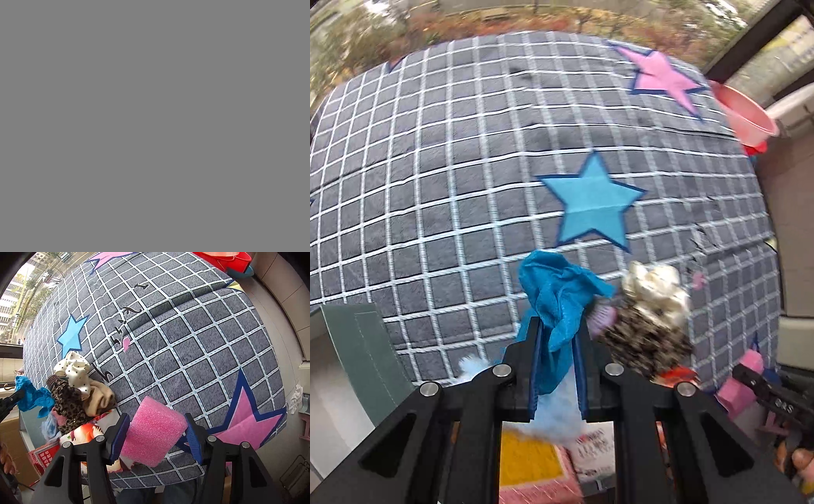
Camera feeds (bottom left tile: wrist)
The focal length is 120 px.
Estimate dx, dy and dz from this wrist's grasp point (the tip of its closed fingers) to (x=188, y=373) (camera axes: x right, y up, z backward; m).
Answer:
(0.048, 0.052, -0.045)

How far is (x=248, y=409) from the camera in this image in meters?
0.151

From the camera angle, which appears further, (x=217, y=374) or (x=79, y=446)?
(x=217, y=374)

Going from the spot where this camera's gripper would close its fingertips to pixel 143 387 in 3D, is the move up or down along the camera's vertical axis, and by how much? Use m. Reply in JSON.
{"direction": "up", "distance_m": 0.033}

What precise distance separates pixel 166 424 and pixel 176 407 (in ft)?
0.279

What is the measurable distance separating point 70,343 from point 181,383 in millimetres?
266

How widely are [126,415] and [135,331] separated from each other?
0.462 feet

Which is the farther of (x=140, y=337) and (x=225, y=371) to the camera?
(x=140, y=337)

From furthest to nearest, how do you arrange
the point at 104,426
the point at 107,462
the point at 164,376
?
the point at 164,376
the point at 104,426
the point at 107,462

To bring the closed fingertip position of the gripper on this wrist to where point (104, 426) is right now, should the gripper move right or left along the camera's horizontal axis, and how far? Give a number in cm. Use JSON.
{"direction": "left", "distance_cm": 7.4}

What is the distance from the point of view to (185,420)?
105mm

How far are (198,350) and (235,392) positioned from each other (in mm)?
87

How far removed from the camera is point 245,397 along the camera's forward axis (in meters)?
0.152

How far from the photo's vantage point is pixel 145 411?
10.2 cm

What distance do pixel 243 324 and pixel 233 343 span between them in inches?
1.85

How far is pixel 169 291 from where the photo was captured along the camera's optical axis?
0.166 meters

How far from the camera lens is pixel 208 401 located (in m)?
0.169

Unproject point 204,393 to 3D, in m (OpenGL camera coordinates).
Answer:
(0.073, -0.014, -0.170)

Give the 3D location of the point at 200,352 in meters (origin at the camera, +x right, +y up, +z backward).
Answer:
(0.067, 0.049, -0.168)

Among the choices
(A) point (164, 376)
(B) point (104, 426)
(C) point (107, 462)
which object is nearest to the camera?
(C) point (107, 462)

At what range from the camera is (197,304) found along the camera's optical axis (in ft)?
0.524

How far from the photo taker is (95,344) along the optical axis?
0.667ft

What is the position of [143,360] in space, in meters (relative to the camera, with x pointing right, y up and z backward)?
(-0.020, 0.037, -0.186)

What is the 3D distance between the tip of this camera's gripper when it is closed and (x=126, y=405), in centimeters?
8.6

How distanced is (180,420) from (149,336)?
0.457 feet

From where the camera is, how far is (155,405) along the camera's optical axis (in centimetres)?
10.7

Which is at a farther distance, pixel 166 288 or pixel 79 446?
pixel 166 288
